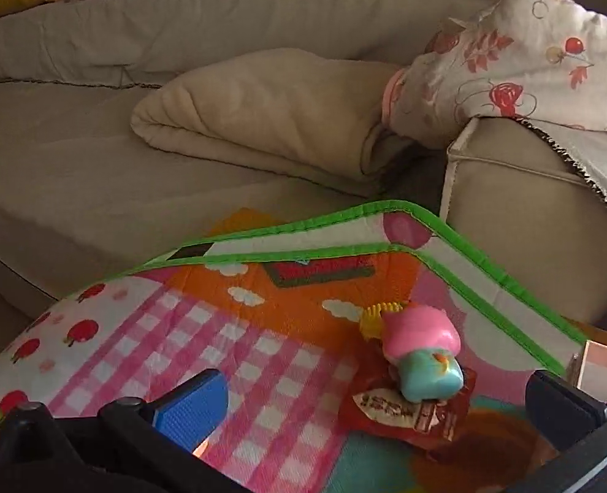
[request] Quick one: depth of the mat at <245, 342>? [centimeters] Number only.
[reply] 33.0
[request] Is the yellow toy at <377, 314> more in the foreground than the red wrapper at <404, 411>? True or false?
[reply] False.
[request] So how far away from us is the floral quilt at <565, 60> in this picture? [centimeters] Number only.
[reply] 34.5
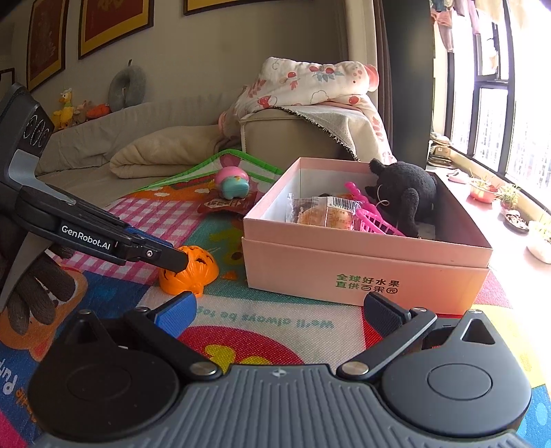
[request] Quick one: depth of the pink plastic basket at <375, 220>? [centimeters] Number only.
[reply] 23.4
[request] Is the black plush animal at <403, 192> more in the foreground than the box at <344, 255>? True or false?
[reply] False.
[request] So how far away from us is the surface at <350, 25> in this picture? [centimeters] Number only.
[reply] 59.1
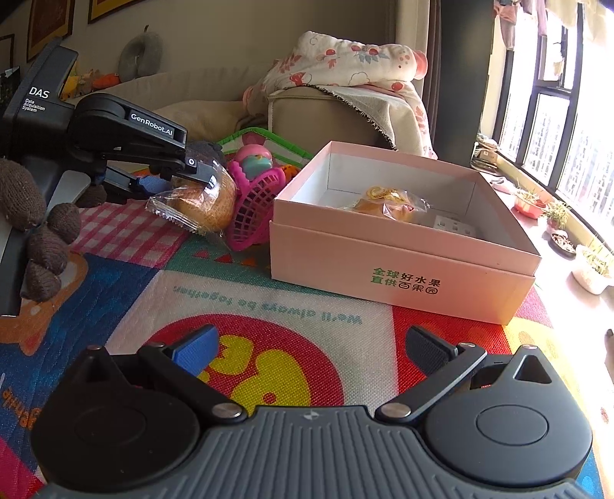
[request] Quick one: depth of the pink box at <403, 268>? [centimeters] Number only.
[reply] 18.7
[request] Is the surface at <330, 187> more in the foreground than the surface at <509, 66>? True or false?
[reply] True.
[request] So how far away from us is the pink basket at <255, 214> in this picture? [centimeters] Number only.
[reply] 25.5
